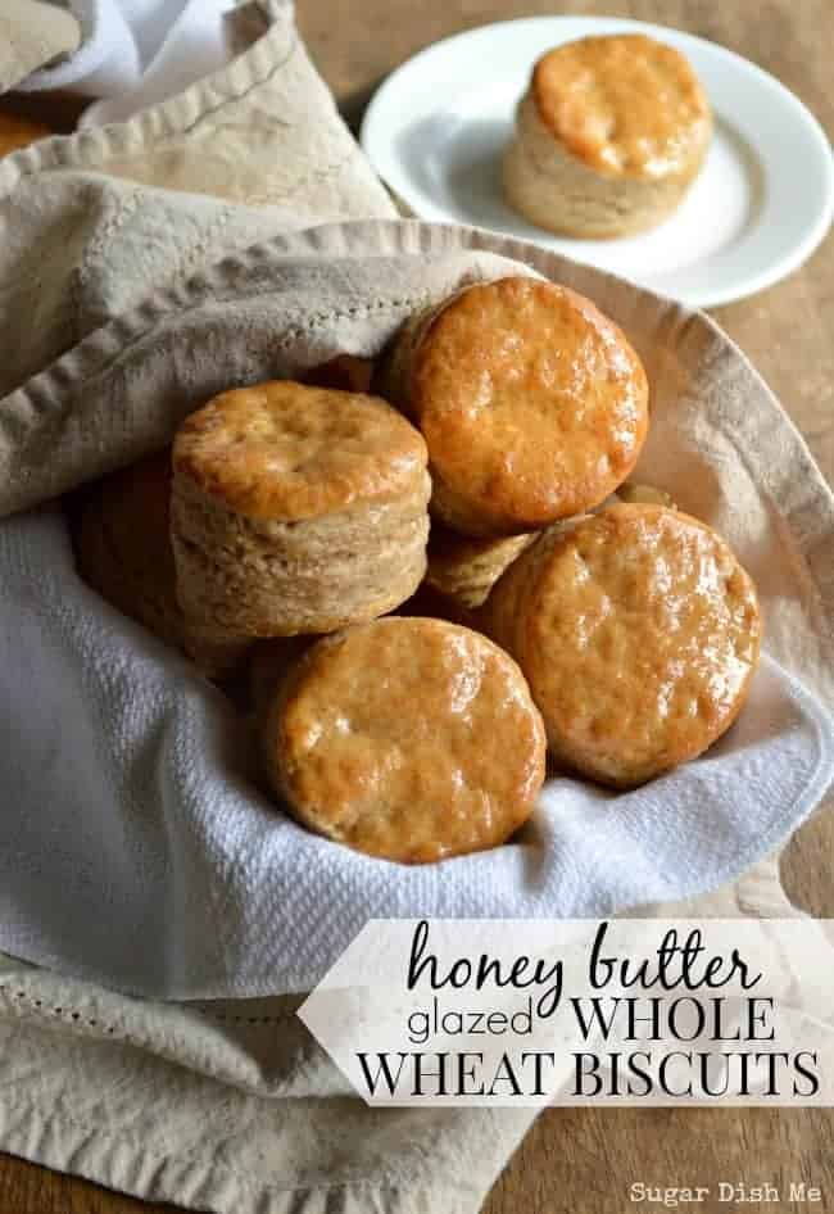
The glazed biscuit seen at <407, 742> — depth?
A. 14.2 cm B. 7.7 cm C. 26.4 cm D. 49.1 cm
D.
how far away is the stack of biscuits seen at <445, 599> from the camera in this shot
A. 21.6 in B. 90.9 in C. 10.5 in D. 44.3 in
A.
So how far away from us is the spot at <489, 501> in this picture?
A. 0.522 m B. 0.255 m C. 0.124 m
A.
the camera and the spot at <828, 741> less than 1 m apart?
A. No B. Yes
B.
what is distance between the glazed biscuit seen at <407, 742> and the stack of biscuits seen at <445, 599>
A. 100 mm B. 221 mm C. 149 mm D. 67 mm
D.
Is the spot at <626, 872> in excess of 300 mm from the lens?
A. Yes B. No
A.
